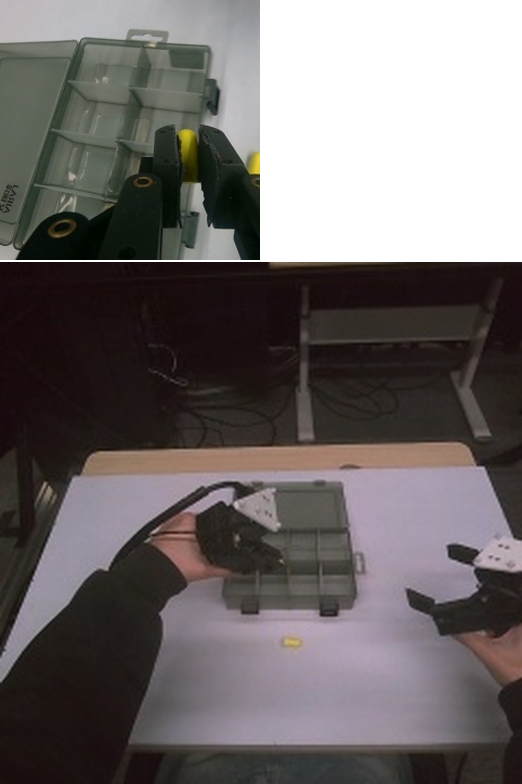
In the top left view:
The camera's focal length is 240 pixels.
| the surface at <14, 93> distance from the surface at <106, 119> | 115 mm |
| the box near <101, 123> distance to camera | 255 mm |
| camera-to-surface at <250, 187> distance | 64 mm |
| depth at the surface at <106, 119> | 255 mm |
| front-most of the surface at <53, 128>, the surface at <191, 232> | The surface at <191, 232> |
